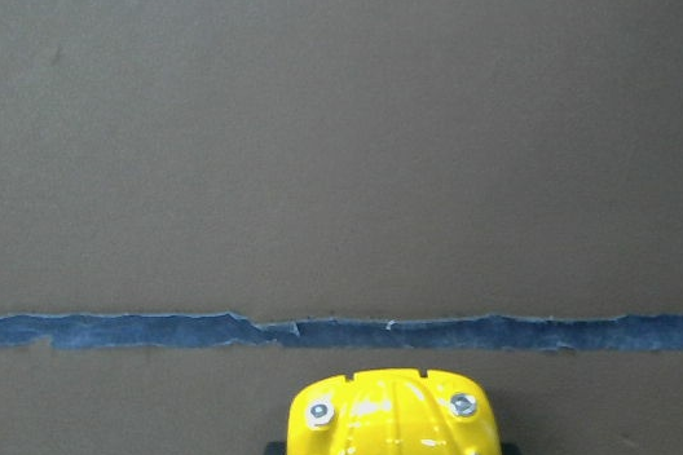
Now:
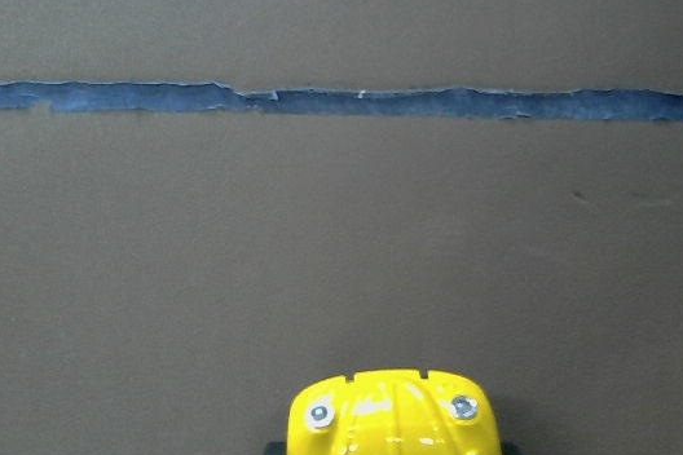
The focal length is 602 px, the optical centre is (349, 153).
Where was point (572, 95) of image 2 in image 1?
[617, 322]
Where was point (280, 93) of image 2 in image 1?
[301, 325]
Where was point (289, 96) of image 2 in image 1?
[311, 328]
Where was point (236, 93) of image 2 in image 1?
[253, 326]
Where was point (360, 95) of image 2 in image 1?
[388, 326]
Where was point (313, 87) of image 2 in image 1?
[337, 317]
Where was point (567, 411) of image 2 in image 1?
out of view
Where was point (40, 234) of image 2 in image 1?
out of view
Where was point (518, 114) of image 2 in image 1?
[559, 345]
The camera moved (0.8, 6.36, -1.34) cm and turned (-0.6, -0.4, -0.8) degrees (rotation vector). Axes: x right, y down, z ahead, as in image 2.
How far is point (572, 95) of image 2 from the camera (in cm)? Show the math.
Same point in image 1: (617, 322)
Lens distortion: small
Corrected for the turn = (617, 322) rotated by (0.6, 0.4, 0.8) degrees = (619, 319)
Parallax in y = 319 − 95 = 224 px
Pixels from centre = 319 − 153 = 166 px
Depth = (focal length × move down − pixels from centre × move ahead) / parallax = (602 × 6.36 − 166 × (-1.34)) / 224 = (3828.72 − (-222.44)) / 224 = 4051.16 / 224 = 18.1 cm
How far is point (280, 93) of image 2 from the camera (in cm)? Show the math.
Same point in image 1: (301, 325)
Lens distortion: small
Corrected for the turn = (301, 325) rotated by (0.6, 0.4, 0.8) degrees = (303, 317)
Parallax in y = 317 − 93 = 224 px
Pixels from centre = 317 − 153 = 164 px
Depth = (focal length × move down − pixels from centre × move ahead) / parallax = (602 × 6.36 − 164 × (-1.34)) / 224 = (3828.72 − (-219.76)) / 224 = 4048.48 / 224 = 18.1 cm
